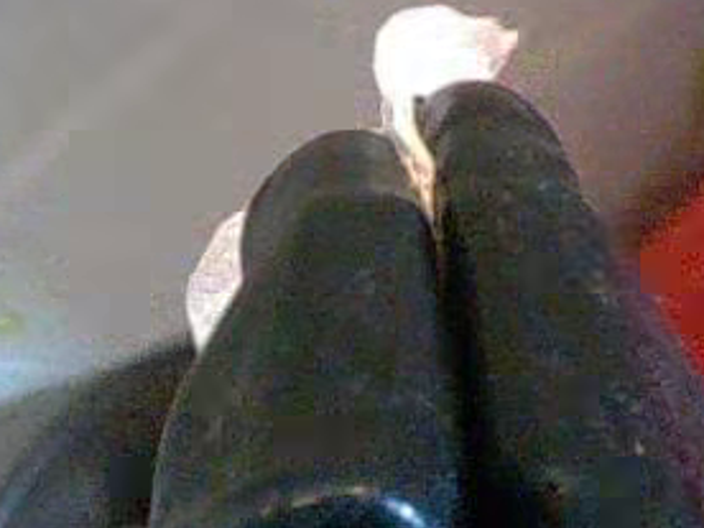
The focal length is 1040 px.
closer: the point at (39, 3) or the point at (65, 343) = point at (39, 3)
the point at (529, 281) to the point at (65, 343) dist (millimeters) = 358
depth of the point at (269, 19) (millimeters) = 241
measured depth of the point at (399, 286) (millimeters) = 63
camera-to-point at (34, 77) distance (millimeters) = 247
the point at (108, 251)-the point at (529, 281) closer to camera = point at (529, 281)
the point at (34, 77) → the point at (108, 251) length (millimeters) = 98
